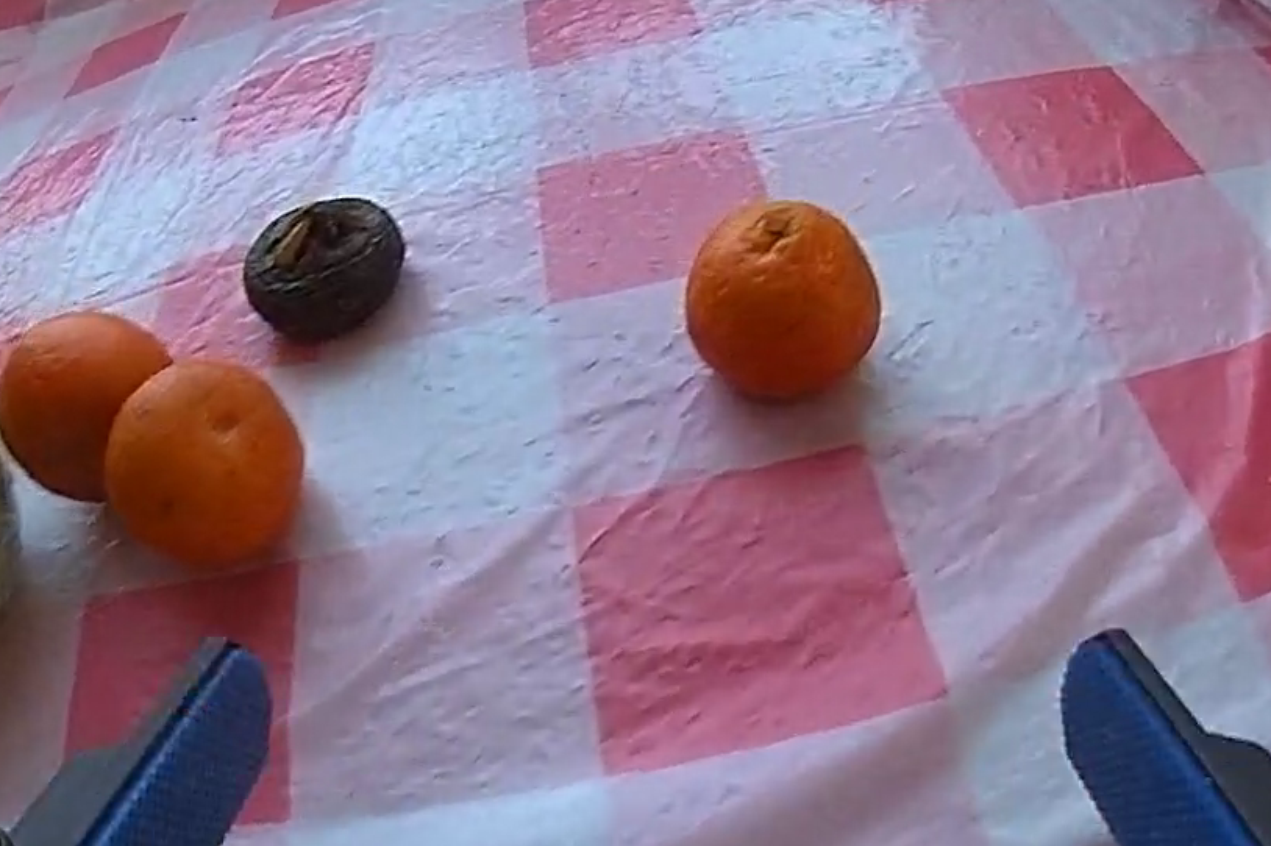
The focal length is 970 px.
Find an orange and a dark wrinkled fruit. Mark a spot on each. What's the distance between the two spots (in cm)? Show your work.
Orange: pixel (781, 305), depth: about 17.2 cm
Dark wrinkled fruit: pixel (322, 270), depth: about 21.4 cm
Gap across the image: about 10.2 cm
Depth gap = 21.4 - 17.2 = 4.2 cm
Total distance = sqrt(gap across the image^2 + depth gap^2) = sqrt(10.2^2 + 4.2^2) = 11.0 cm
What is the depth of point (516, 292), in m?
0.22
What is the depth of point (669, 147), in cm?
25.5
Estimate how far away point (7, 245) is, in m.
0.29
